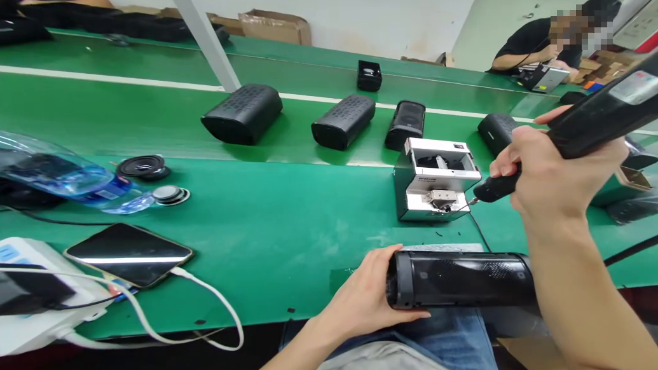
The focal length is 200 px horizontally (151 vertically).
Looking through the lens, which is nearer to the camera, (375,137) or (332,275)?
(332,275)

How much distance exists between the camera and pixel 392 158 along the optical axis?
56.2 centimetres

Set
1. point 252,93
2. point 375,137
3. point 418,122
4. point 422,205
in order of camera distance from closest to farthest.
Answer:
point 422,205 < point 418,122 < point 252,93 < point 375,137

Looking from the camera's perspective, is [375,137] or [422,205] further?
[375,137]

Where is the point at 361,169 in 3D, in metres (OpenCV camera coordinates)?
(0.084, -0.054, 0.511)

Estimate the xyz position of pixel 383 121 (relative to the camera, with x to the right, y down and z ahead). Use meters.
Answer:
(0.197, -0.304, 0.696)

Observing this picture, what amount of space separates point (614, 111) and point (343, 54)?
1.638m

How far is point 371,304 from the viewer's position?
254 millimetres

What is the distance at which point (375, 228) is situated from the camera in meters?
0.396

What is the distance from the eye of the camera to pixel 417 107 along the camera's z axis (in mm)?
572

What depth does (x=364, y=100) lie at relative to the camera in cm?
56.9

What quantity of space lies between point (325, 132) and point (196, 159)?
305 mm

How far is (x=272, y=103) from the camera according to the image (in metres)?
0.627

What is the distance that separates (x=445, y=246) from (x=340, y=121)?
44.7 cm

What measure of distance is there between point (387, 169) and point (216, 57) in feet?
2.158

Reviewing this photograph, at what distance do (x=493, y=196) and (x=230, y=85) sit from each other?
873 mm

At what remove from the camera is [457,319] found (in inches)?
13.47

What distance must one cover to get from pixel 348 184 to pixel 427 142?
21.7 cm

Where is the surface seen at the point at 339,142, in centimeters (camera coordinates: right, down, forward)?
(3.3, -14.8, 53.8)

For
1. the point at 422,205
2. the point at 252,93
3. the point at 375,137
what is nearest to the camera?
the point at 422,205

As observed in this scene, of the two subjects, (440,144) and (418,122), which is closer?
(440,144)

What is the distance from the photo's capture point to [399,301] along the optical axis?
235 millimetres

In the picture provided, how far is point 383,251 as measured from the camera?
0.294m
